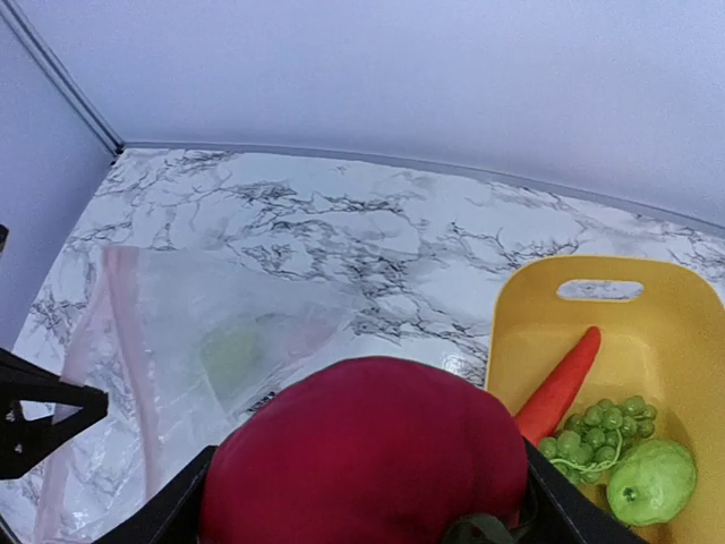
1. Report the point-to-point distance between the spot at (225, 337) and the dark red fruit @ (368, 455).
approx 39 cm
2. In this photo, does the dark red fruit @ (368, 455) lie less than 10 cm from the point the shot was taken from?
yes
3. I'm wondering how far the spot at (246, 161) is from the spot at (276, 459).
55 cm
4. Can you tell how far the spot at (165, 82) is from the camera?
Somewhere near 51 cm.
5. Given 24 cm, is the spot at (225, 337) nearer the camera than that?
no
